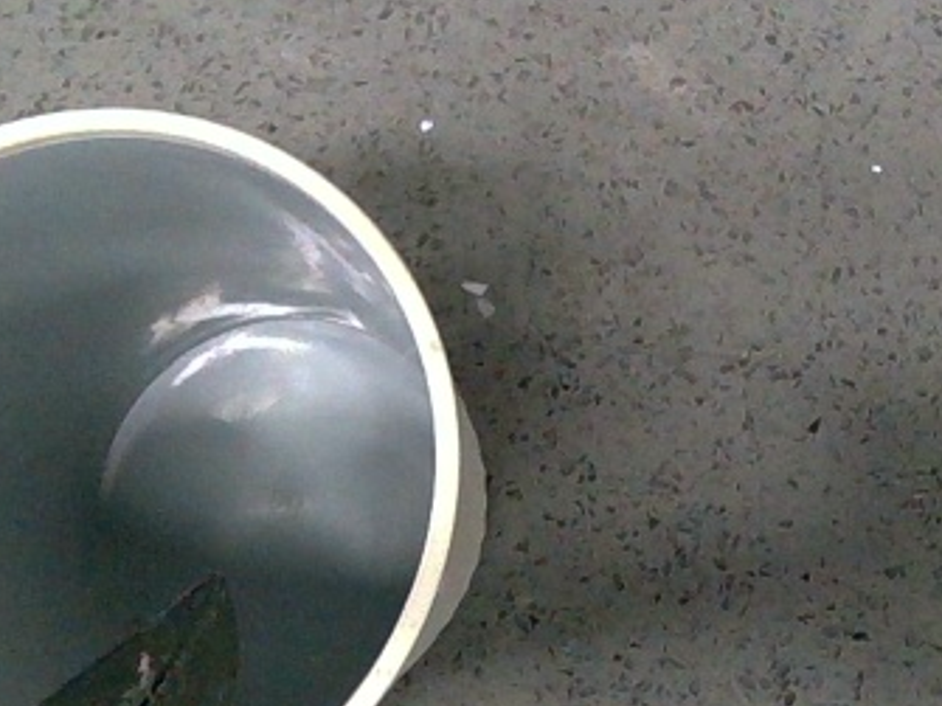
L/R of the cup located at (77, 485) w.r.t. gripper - left
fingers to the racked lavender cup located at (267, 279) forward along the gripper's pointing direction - racked lavender cup not visible
